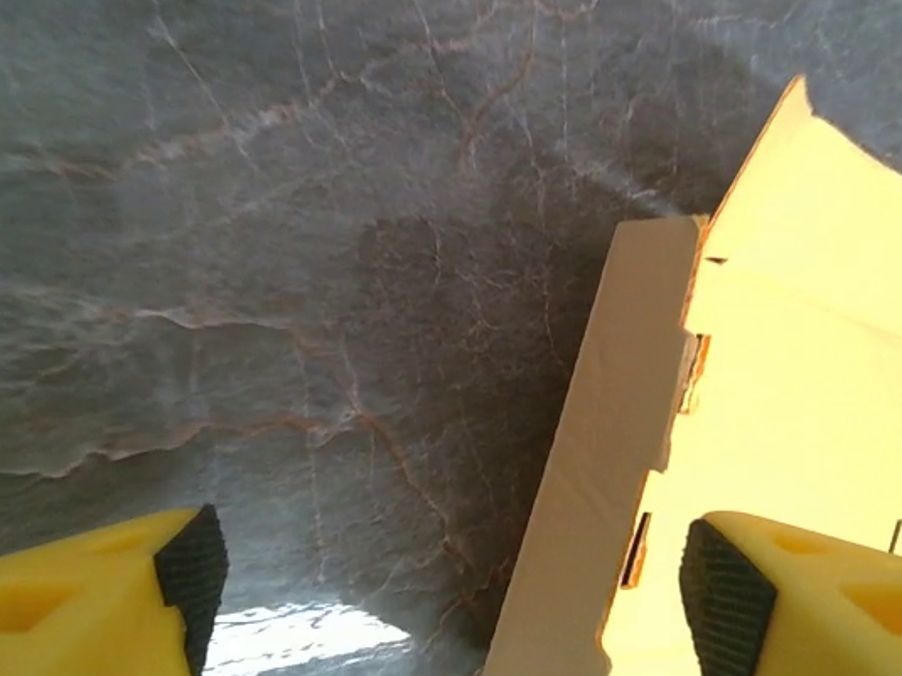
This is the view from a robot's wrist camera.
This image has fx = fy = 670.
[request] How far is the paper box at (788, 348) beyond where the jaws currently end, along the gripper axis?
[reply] The paper box at (788, 348) is 0.092 m ahead.
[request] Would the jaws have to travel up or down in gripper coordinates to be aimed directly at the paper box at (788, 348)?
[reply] Shift down.
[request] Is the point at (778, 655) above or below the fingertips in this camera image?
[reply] In the camera image, the point at (778, 655) is below the fingertips.
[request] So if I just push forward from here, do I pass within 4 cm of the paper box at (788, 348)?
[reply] Nope.
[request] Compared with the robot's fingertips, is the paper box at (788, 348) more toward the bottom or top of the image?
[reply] The paper box at (788, 348) is nearer the top of the image than the robot's fingertips.
